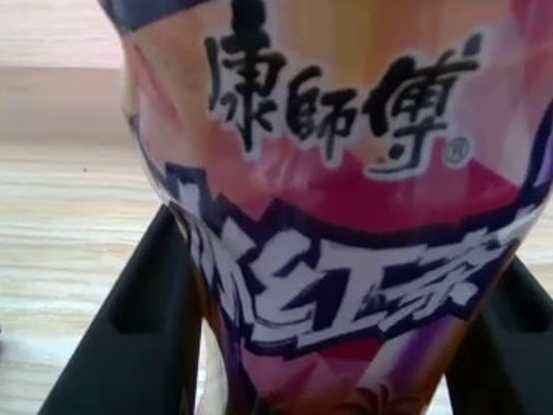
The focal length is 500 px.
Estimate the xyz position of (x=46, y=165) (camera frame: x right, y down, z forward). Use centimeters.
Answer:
(-14.1, -2.6, 30.6)

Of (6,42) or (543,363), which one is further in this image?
(6,42)

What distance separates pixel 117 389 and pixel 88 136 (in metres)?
0.292

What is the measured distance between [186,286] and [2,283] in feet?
0.579

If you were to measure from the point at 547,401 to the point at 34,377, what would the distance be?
6.95 inches

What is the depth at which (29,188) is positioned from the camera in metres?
0.287

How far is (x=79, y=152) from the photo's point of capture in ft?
1.040

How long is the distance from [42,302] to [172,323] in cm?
16.1

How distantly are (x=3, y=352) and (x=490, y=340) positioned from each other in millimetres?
186

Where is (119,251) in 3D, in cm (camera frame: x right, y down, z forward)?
(-7.7, 2.1, 24.4)

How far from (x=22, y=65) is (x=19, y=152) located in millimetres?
160

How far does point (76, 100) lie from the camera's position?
1.235ft

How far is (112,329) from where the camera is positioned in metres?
0.080

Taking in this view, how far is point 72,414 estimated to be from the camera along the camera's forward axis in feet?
0.219

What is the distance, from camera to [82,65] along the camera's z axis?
431 millimetres

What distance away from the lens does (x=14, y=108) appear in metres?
0.367

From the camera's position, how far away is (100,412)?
0.067m

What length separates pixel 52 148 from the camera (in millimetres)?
321

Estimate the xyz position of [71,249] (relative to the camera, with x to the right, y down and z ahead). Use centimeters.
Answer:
(-10.0, 2.1, 24.5)
